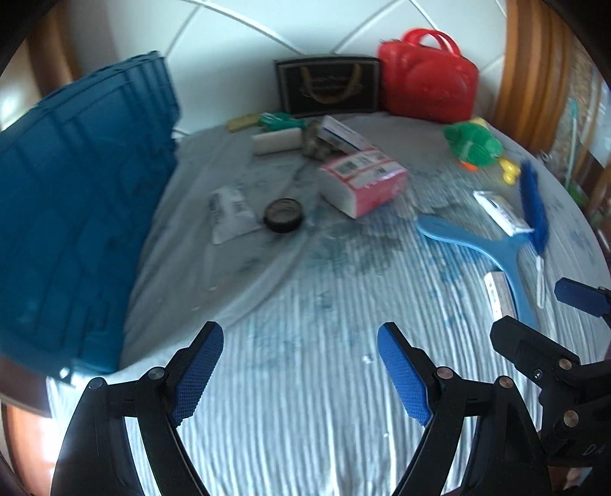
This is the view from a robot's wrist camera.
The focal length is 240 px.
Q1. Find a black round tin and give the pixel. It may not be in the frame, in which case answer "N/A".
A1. <283, 215>

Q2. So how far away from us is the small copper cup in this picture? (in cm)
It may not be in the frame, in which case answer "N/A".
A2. N/A

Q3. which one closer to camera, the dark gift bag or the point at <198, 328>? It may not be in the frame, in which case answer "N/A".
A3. The point at <198, 328>.

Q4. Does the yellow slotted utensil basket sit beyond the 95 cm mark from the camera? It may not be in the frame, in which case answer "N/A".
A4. N/A

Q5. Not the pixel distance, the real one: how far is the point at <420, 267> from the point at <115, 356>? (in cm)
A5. About 42.3 cm.

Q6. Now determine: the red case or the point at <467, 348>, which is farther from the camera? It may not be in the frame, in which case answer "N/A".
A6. The red case.

